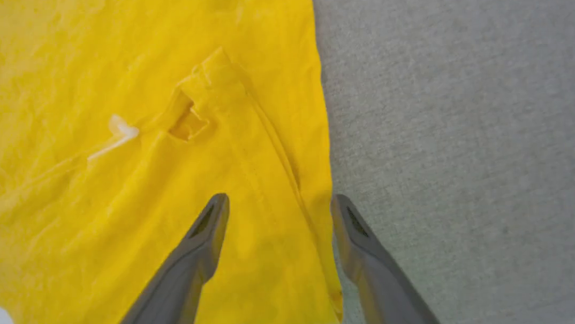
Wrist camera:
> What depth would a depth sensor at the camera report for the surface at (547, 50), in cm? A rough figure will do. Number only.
11
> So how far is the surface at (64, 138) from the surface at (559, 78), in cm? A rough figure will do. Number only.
23
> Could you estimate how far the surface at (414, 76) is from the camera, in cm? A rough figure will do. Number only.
12
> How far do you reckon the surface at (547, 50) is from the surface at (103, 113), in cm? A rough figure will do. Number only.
21
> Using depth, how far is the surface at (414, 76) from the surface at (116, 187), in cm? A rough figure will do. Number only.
15
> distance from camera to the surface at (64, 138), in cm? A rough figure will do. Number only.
13
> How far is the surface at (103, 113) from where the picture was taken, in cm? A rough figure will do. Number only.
13
